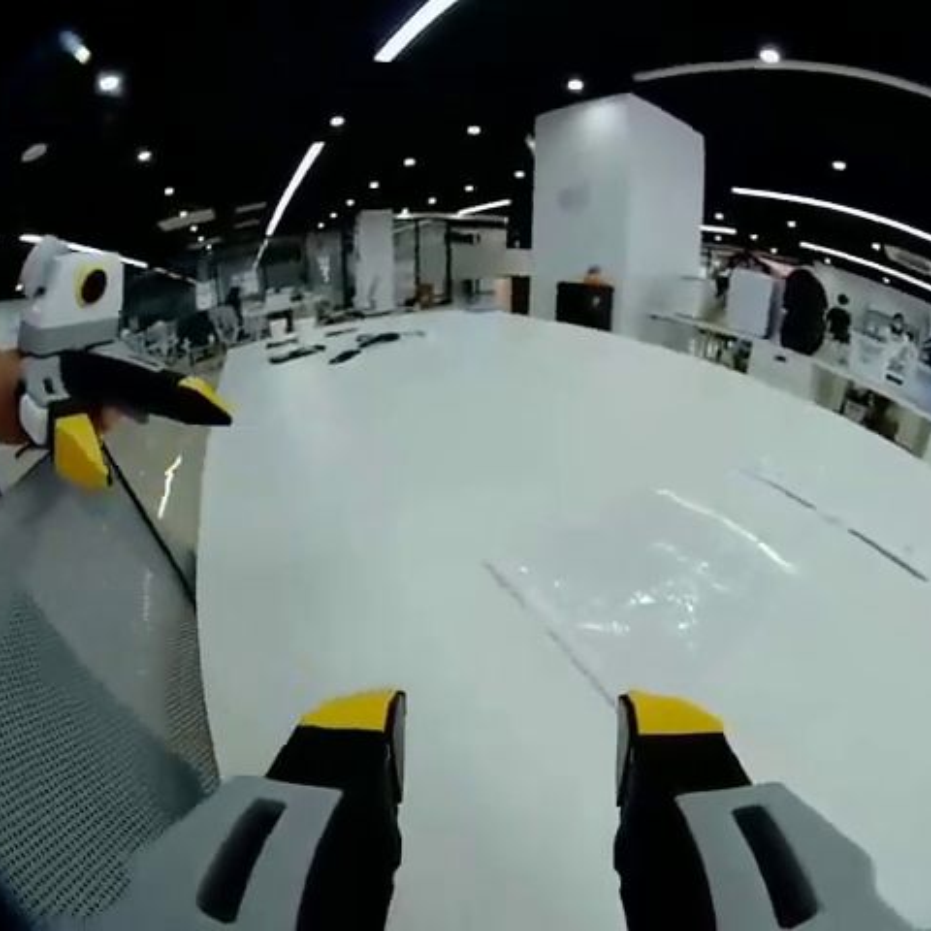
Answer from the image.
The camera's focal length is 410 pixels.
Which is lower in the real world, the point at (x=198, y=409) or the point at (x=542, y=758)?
the point at (x=542, y=758)
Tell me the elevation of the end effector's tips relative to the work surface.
around 8.8cm
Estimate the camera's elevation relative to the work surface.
around 20.1cm
